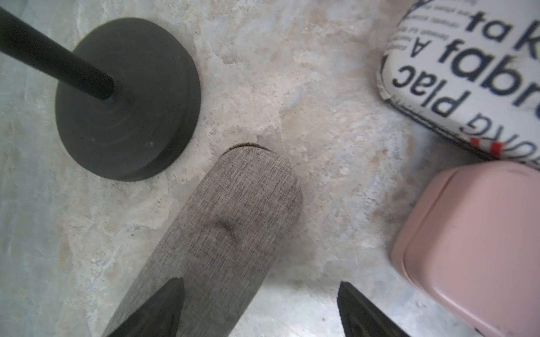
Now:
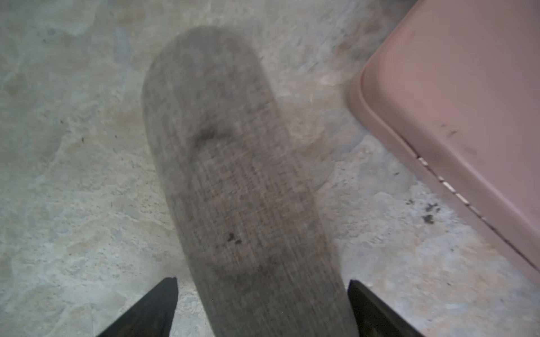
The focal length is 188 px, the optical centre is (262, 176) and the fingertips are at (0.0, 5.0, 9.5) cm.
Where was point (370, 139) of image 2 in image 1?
[421, 292]
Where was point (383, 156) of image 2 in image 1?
[437, 308]
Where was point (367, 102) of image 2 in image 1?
[408, 275]
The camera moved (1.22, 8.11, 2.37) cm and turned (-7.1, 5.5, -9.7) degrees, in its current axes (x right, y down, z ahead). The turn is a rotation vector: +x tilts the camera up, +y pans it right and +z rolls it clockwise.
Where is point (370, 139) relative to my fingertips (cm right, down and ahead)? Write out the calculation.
In image 1: (421, 292)
Lens distortion: small
Corrected for the turn = (421, 292) rotated by (7.1, -5.5, 9.7) degrees = (366, 276)
Shift in y = 276 − 139 = 137 px
Pixels from centre = 276 − 176 = 100 px
Depth = (focal length × move down − pixels from centre × move ahead) ÷ shift = (188 × 8.11 − 100 × 2.37) ÷ 137 = (1524.68 − 237) ÷ 137 = 1287.68 ÷ 137 = 9.4 cm
Right of the camera = (x − centre x) × depth ÷ focal length = (370 − 262) × 9.4 ÷ 188 = 5.4 cm
Down from the camera = (y − centre y) × depth ÷ focal length = (139 − 176) × 9.4 ÷ 188 = -1.9 cm
Offset = (right, down, depth) − fingertips = (5.4, -1.9, 9.4) − (0.0, 5.0, 9.5) = (5.4, -6.9, -0.1) cm
Would closing now pinch that exact spot? no
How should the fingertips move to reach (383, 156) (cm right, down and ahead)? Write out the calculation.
In image 1: (437, 308)
Lens distortion: small
Corrected for the turn = (437, 308) rotated by (7.1, -5.5, 9.7) degrees = (376, 290)
Shift in y = 290 − 156 = 134 px
Pixels from centre = 290 − 176 = 114 px
Depth = (focal length × move down − pixels from centre × move ahead) ÷ shift = (188 × 8.11 − 114 × 2.37) ÷ 134 = (1524.68 − 270.18) ÷ 134 = 1254.5 ÷ 134 = 9.4 cm
Right of the camera = (x − centre x) × depth ÷ focal length = (383 − 262) × 9.4 ÷ 188 = 6.1 cm
Down from the camera = (y − centre y) × depth ÷ focal length = (156 − 176) × 9.4 ÷ 188 = -1.0 cm
Offset = (right, down, depth) − fingertips = (6.1, -1.0, 9.4) − (0.0, 5.0, 9.5) = (6.1, -6.0, -0.1) cm
Would closing now pinch that exact spot? no
